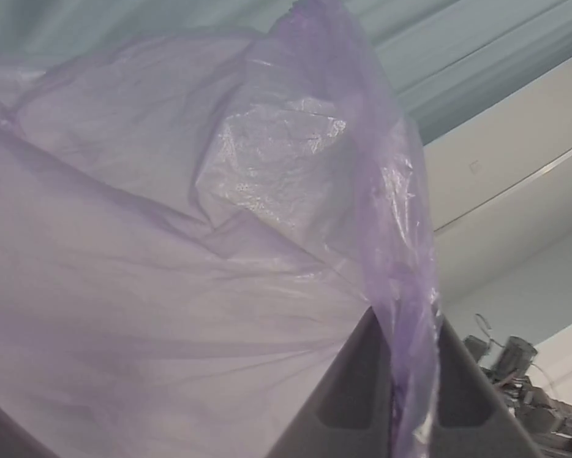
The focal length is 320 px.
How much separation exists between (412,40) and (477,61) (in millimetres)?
492

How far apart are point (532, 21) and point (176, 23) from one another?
1.281 meters

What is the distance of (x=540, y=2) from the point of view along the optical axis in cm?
68.4

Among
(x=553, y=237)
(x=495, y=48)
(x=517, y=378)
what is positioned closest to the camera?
(x=517, y=378)

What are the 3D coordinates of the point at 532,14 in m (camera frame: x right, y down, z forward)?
(0.902, -0.790, 0.762)

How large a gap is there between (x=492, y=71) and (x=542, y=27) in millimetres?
344

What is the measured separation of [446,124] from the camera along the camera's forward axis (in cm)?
180.5

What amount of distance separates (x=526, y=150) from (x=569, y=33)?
893mm

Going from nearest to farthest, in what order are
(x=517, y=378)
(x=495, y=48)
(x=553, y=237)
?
(x=517, y=378)
(x=495, y=48)
(x=553, y=237)

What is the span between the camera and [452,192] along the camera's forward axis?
79.98 inches

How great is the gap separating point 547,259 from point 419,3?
6.336 feet

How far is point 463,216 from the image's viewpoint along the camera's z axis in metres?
2.013

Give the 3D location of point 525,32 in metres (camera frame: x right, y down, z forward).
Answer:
(0.963, -0.788, 0.884)

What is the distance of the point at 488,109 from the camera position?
180.9cm

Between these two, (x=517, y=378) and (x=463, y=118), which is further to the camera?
(x=463, y=118)

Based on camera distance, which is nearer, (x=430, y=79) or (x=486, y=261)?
(x=430, y=79)

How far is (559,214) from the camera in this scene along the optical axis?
167.5 centimetres

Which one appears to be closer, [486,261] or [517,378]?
[517,378]

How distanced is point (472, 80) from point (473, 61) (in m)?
0.230

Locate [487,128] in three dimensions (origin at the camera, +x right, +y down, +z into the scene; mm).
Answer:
(1381, -656, 1823)

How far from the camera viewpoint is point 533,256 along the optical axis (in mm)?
1798

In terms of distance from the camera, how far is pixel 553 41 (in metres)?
1.051

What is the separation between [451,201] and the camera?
2043mm
